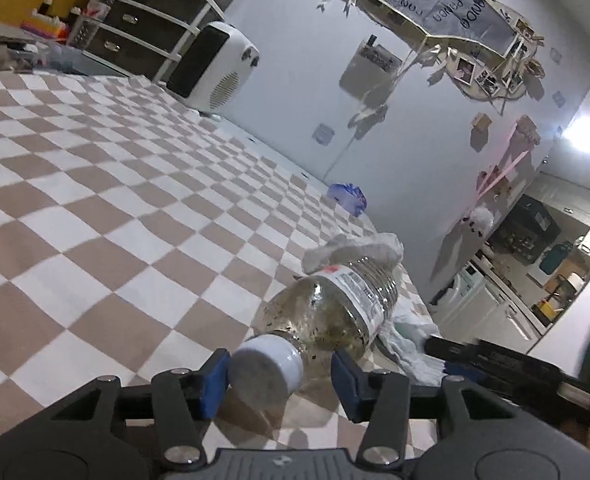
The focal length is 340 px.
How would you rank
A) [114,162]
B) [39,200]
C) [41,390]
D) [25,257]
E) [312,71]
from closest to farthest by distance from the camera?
[41,390], [25,257], [39,200], [114,162], [312,71]

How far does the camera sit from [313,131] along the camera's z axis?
1.020 m

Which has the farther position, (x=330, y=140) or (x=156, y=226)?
(x=330, y=140)

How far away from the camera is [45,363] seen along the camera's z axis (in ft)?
0.341

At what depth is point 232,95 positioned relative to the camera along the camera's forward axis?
0.864 m

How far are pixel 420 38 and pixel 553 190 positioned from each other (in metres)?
2.305

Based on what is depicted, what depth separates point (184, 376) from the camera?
0.098m

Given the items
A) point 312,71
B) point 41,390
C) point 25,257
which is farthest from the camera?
point 312,71

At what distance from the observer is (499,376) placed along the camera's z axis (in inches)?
8.16

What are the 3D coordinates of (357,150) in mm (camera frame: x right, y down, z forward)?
(197, -285, 1030)

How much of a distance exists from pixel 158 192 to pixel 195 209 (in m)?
0.041

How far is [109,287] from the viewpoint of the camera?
6.55 inches

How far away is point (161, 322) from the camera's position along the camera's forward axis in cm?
17.2

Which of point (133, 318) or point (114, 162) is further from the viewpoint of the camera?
point (114, 162)

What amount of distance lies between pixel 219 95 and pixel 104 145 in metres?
0.555

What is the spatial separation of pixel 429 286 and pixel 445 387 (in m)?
1.176

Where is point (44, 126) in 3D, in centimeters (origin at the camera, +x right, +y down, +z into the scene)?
(-25.4, -12.7, 26.2)

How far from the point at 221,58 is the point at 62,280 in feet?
2.253

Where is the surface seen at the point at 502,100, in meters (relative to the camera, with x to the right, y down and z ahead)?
(0.708, -0.500, 0.924)

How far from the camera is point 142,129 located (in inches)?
17.13

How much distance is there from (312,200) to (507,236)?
3.232m

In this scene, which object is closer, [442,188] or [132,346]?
[132,346]

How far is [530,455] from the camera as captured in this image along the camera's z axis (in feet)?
0.150
